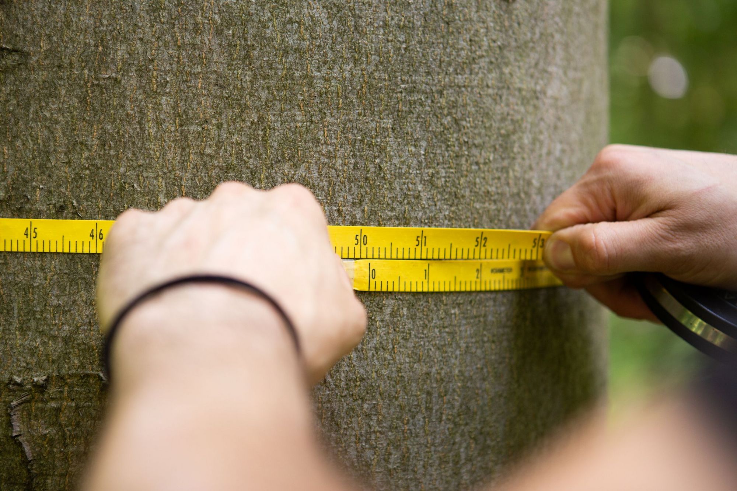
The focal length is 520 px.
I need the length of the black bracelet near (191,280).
6.7 centimeters.
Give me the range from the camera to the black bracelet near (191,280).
21.6 centimeters.
